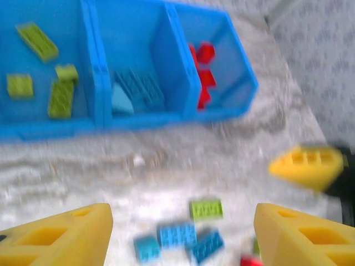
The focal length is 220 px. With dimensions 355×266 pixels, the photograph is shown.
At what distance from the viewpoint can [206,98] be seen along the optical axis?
490mm

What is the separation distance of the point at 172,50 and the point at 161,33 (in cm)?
6.1

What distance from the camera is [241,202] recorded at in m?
0.454

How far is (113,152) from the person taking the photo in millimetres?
385

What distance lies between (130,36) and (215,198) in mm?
382

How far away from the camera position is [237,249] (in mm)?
411

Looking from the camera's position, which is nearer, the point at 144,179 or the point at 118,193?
the point at 118,193

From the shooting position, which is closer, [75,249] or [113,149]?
[75,249]

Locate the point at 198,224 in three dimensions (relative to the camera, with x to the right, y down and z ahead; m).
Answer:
(0.033, 0.168, 0.398)

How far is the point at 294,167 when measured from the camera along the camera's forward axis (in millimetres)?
205

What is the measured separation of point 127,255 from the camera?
334 millimetres

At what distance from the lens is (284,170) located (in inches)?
8.39

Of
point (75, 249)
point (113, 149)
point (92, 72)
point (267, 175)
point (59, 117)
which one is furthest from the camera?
point (267, 175)

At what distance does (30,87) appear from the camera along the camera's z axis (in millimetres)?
347

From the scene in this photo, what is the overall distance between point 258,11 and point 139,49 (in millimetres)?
545

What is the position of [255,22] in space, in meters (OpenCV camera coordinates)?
(0.260, -0.382, 0.747)

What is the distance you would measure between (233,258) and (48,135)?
0.381 metres
